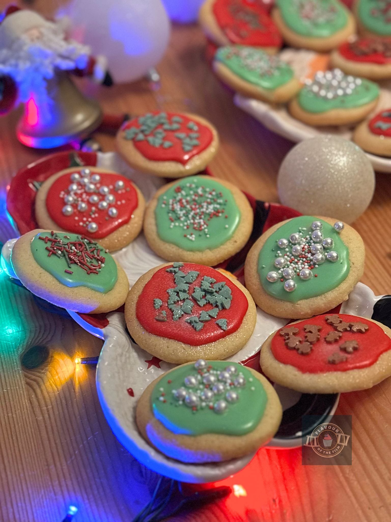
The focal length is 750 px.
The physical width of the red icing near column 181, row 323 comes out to 6 cm.
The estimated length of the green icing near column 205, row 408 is 5 cm.
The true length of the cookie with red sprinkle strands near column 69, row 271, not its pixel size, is 6 cm.
